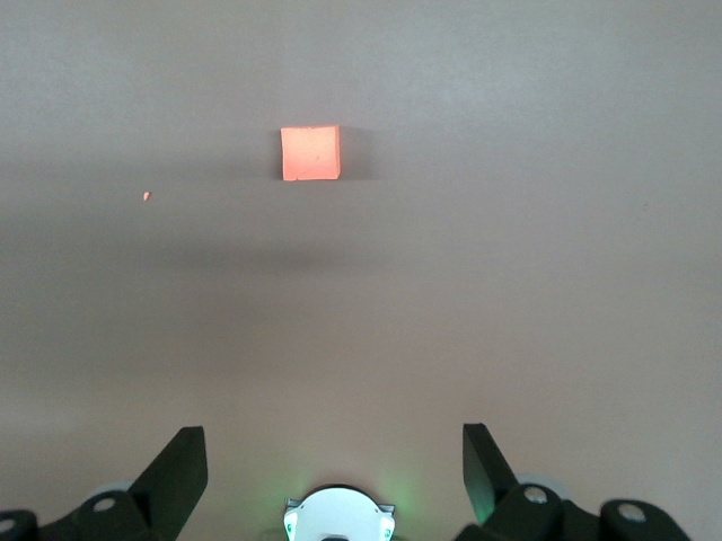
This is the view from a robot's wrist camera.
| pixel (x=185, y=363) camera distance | 26 in |
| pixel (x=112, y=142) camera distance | 22 in |
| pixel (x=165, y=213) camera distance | 23 in |
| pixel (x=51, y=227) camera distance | 24 in |
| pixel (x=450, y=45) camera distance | 20 in |
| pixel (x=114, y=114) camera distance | 22 in |
